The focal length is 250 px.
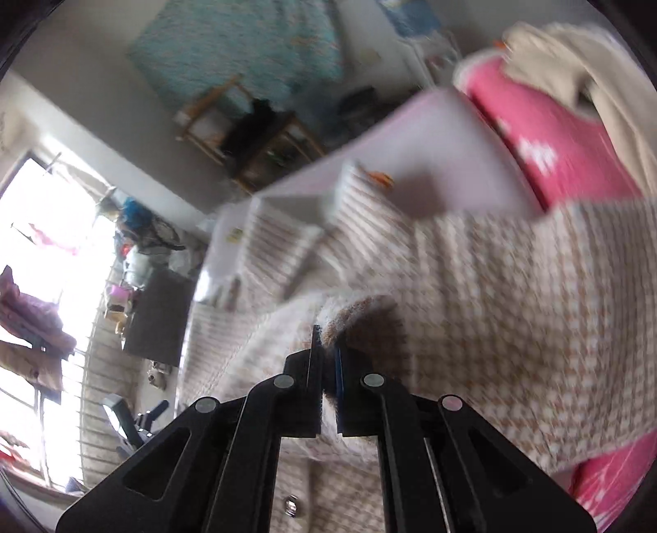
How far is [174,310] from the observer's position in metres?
1.290

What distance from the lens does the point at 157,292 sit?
1.197 m

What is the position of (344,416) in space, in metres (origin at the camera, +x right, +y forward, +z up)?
(0.006, 0.068, -0.044)

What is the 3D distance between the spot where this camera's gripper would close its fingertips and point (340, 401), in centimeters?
5.7

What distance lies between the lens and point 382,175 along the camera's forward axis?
30.4 cm

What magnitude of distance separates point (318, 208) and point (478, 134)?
22.9 centimetres

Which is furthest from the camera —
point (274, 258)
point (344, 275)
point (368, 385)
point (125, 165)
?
point (125, 165)

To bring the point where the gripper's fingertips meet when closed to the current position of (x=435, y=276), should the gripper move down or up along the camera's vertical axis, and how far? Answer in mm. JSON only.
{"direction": "up", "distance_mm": 33}

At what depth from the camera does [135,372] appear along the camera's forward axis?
177.6cm

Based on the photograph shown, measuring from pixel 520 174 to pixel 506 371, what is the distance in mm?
184

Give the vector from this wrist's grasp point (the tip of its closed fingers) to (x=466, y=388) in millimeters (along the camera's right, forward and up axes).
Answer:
(98, 15, -46)

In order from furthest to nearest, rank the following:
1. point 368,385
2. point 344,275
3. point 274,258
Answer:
point 274,258 → point 344,275 → point 368,385

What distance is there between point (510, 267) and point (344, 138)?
1523 mm

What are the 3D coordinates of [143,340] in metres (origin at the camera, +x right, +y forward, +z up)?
(-1.063, 1.152, -0.397)

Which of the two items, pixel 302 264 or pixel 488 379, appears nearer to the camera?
pixel 488 379

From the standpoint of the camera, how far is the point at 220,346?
1.137 ft

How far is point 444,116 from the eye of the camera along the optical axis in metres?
0.251

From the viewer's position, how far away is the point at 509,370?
0.127 meters

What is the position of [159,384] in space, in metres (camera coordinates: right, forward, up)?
(-1.132, 1.322, -0.768)

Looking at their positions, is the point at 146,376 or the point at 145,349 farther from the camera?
the point at 146,376

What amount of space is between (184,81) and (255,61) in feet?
1.621

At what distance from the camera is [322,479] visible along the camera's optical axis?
7.05 inches

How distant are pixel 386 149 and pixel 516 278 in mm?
251

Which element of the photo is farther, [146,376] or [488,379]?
[146,376]

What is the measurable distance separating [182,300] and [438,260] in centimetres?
148.4

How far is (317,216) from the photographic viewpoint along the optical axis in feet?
1.079

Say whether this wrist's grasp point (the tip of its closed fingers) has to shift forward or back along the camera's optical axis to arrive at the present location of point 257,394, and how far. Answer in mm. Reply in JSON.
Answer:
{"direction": "back", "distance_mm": 59}
